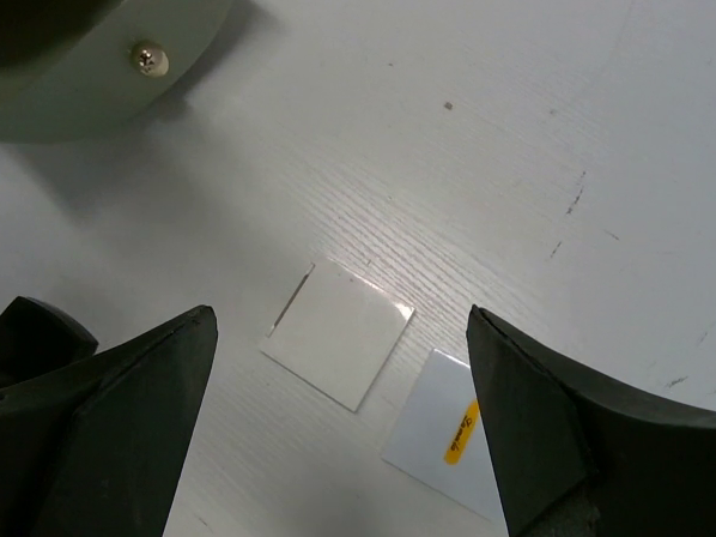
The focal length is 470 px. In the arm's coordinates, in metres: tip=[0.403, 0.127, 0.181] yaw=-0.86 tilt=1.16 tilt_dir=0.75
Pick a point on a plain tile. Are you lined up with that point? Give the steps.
Plain tile: pixel (338, 333)
Going straight down, the gripper lands at: (373, 357)
Error right in the picture ≈ -0.023 m
Error up in the picture ≈ 0.015 m
Picture right, in the arm's axes = (cos(yaw), sin(yaw)) = (cos(-0.86), sin(-0.86)) = (0.652, -0.758)
Picture up, in the arm's axes = (-sin(yaw), cos(yaw)) = (0.758, 0.652)
Move = error right · picture right + error up · picture up = -0.023 · (0.652, -0.758) + 0.015 · (0.758, 0.652) = (-0.004, 0.027) m
New position = tip + move = (0.403, 0.127) + (-0.004, 0.027) = (0.399, 0.154) m
Length of the move = √((-0.004)² + 0.027²) = 0.027 m
Lined up (within 0.02 m)? 0.027 ≥ 0.02, so no
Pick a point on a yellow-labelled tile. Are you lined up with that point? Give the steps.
Yellow-labelled tile: pixel (437, 433)
Going straight down, the gripper lands at: (373, 357)
Error right in the picture ≈ 0.040 m
Error up in the picture ≈ -0.046 m
Picture right, in the arm's axes = (cos(yaw), sin(yaw)) = (cos(-0.86), sin(-0.86)) = (0.652, -0.758)
Picture up, in the arm's axes = (-sin(yaw), cos(yaw)) = (0.758, 0.652)
Move = error right · picture right + error up · picture up = 0.040 · (0.652, -0.758) + (-0.046) · (0.758, 0.652) = (-0.009, -0.060) m
New position = tip + move = (0.403, 0.127) + (-0.009, -0.060) = (0.394, 0.067) m
Length of the move = √((-0.009)² + (-0.060)²) = 0.061 m
Lined up (within 0.02 m)? 0.061 ≥ 0.02, so no
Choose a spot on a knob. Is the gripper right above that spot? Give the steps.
Knob: pixel (147, 58)
Going straight down, the gripper lands at: (373, 357)
Error right in the picture ≈ -0.144 m
Error up in the picture ≈ 0.186 m
Picture right, in the arm's axes = (cos(yaw), sin(yaw)) = (cos(-0.86), sin(-0.86)) = (0.652, -0.758)
Picture up, in the arm's axes = (-sin(yaw), cos(yaw)) = (0.758, 0.652)
Move = error right · picture right + error up · picture up = -0.144 · (0.652, -0.758) + 0.186 · (0.758, 0.652) = (0.047, 0.230) m
New position = tip + move = (0.403, 0.127) + (0.047, 0.230) = (0.450, 0.357) m
Length of the move = √(0.047² + 0.230²) = 0.235 m
Lined up (within 0.02 m)? 0.235 ≥ 0.02, so no
